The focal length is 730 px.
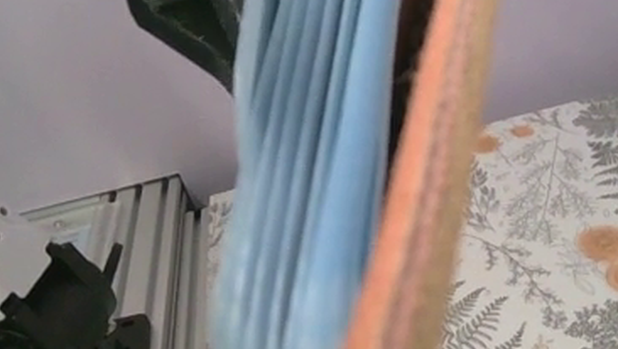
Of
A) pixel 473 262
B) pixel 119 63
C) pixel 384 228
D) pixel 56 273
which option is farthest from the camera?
pixel 119 63

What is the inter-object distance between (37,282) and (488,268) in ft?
1.09

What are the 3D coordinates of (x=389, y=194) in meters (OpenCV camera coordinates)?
(0.007, 0.002, 0.062)

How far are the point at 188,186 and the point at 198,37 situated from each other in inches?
25.85

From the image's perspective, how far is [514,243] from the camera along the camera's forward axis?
0.59m

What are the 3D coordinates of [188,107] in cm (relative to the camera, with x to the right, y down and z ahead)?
(-12.3, -6.8, 74.8)

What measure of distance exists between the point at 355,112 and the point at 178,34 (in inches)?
4.22

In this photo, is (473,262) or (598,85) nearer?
(473,262)

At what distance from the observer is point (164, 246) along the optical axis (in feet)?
2.29

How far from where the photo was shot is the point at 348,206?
2.38 inches

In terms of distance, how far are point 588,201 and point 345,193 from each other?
591 millimetres

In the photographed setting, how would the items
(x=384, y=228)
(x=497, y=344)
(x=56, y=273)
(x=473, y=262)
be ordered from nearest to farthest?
(x=384, y=228), (x=56, y=273), (x=497, y=344), (x=473, y=262)

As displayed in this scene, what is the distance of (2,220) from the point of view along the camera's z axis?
43.2cm

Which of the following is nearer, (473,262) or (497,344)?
(497,344)

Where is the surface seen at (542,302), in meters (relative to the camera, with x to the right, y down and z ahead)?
(0.173, 0.095, 0.530)

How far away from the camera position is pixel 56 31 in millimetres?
691

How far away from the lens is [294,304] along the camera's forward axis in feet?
0.20

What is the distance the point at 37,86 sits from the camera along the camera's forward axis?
723 mm

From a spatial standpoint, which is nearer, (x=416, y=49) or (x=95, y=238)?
(x=416, y=49)

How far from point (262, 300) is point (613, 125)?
684 millimetres

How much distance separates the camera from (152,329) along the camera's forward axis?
0.60m

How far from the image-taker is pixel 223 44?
0.493ft
